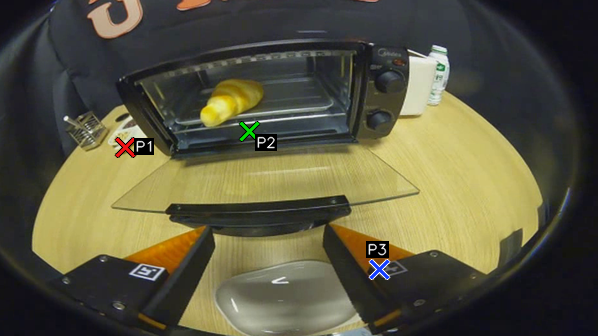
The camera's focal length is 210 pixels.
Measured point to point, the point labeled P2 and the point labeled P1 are 32.8 cm apart.
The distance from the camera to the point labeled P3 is 8.4 cm.
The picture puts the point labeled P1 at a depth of 37.4 cm.
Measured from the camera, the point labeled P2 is 33.3 cm away.
